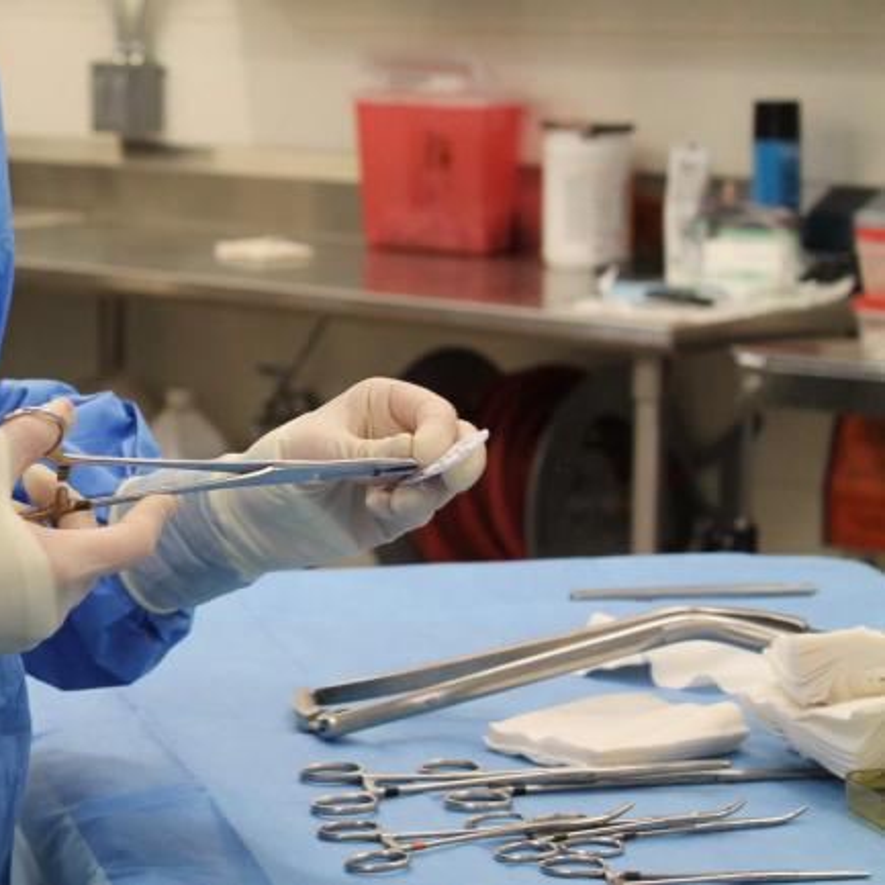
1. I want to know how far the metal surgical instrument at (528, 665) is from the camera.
178.0 centimeters.
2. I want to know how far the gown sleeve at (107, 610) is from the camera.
169.5 centimeters.
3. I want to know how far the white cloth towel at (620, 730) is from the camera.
172.6 centimeters.
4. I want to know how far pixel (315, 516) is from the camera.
162.8 centimeters.
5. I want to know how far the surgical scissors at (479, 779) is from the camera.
167.6 centimeters.
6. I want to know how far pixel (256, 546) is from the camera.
163.8 centimeters.
